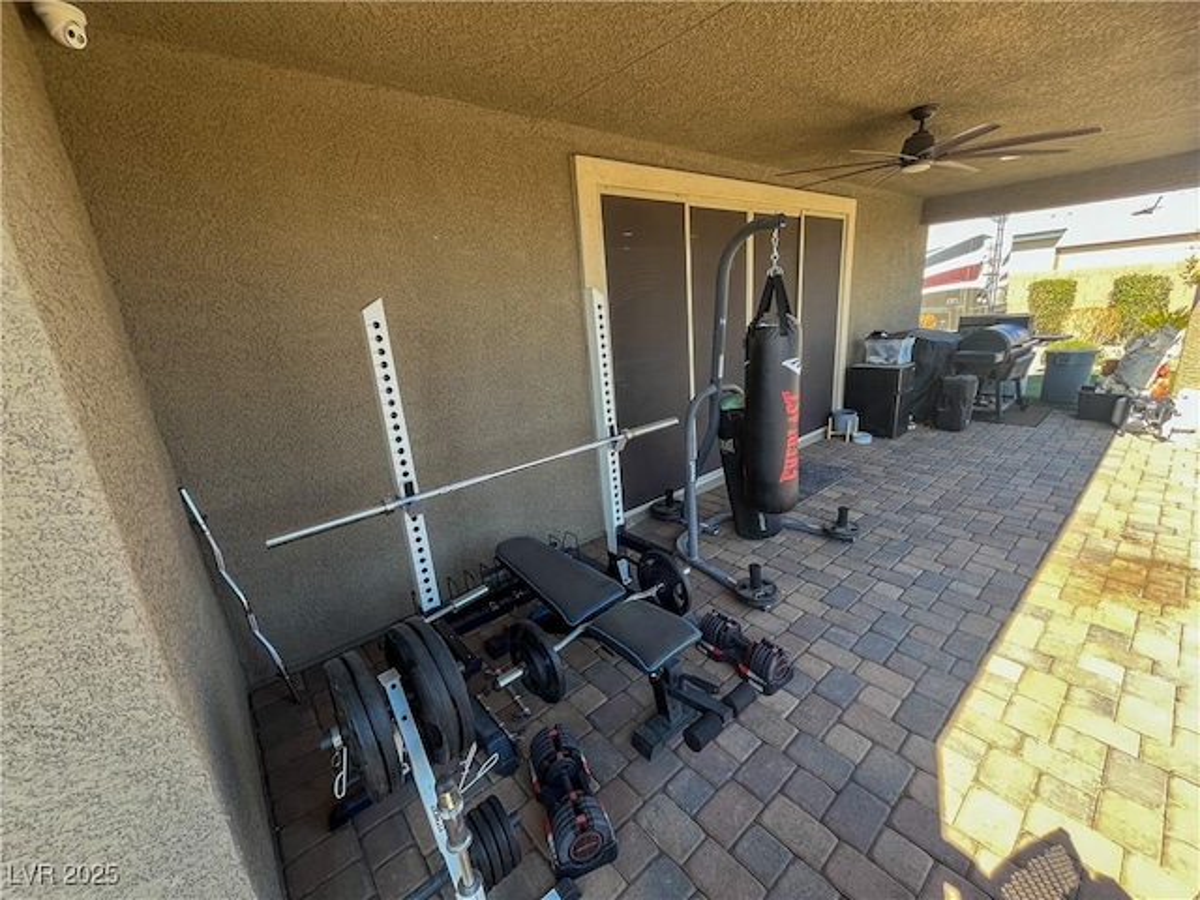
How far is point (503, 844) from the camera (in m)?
1.325
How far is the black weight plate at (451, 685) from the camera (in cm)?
133.2
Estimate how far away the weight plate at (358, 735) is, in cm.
119.8
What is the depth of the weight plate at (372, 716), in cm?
121.4
